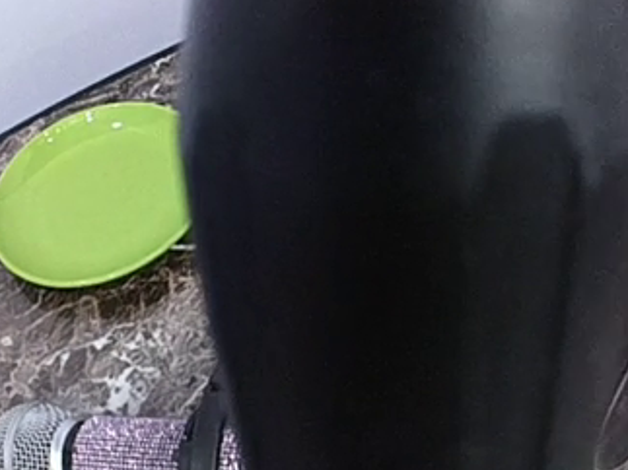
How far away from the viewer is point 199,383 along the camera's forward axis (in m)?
0.334

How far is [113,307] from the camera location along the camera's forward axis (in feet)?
1.202

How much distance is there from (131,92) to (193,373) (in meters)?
0.244

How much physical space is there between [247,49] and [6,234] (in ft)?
1.303

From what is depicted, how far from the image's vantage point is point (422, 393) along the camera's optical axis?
0.136 feet

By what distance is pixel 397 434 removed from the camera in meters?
0.043

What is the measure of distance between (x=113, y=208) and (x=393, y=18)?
389 mm

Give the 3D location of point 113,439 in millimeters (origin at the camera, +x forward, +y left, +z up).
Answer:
(261, 85, -83)

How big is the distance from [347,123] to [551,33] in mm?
12

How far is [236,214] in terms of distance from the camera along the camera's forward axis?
0.135 ft

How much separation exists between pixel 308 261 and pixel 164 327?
13.00 inches

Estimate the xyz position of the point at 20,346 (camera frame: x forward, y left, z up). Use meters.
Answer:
(0.354, 0.169, -0.061)

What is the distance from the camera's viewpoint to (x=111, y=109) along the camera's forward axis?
1.445 ft

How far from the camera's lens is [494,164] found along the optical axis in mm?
35

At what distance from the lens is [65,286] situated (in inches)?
14.02

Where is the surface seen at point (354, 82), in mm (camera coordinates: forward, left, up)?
(35, -2, 8)

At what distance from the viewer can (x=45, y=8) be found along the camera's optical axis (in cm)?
45.4

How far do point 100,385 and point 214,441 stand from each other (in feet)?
0.481
